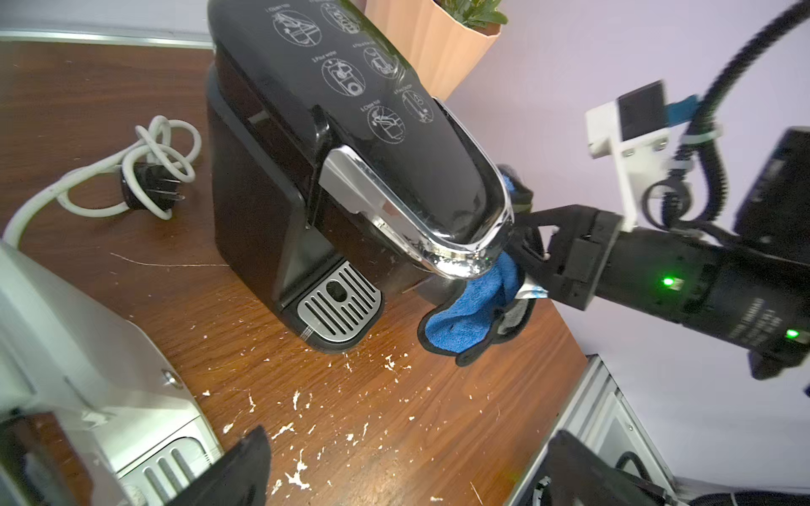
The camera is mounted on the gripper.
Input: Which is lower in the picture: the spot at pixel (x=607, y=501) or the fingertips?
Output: The spot at pixel (x=607, y=501)
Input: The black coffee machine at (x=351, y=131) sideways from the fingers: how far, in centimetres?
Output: Left by 2.7 cm
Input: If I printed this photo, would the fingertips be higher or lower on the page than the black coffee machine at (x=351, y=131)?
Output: Lower
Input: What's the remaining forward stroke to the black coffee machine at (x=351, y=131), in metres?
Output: Around 0.096 m
